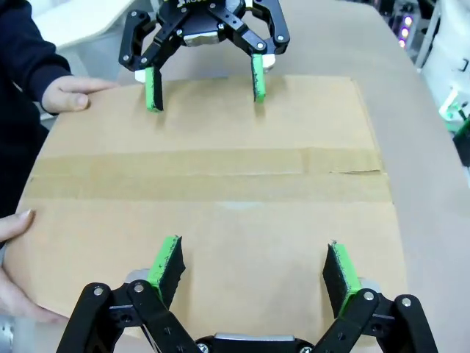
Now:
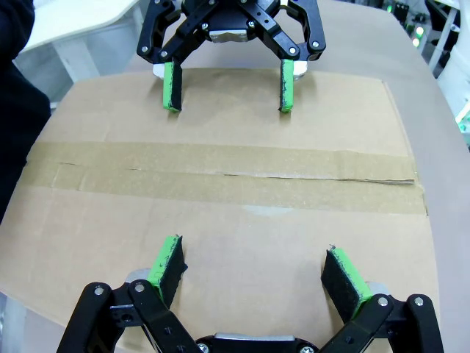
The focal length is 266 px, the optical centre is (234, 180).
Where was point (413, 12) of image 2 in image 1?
[400, 2]
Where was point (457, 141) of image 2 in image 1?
[440, 128]
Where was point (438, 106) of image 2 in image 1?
[421, 95]
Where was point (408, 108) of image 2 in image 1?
[390, 99]
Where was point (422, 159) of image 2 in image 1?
[404, 148]
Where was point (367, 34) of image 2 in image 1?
[349, 29]
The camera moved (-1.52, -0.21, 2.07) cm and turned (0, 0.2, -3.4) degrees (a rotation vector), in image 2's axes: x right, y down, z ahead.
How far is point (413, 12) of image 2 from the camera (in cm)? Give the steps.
Match in image 1: (400, 2)
Lens distortion: too large to triangulate
Depth ≈ 122.0 cm
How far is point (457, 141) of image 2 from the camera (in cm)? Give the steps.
Match in image 1: (440, 128)
Lens distortion: too large to triangulate
Depth ≈ 30.1 cm
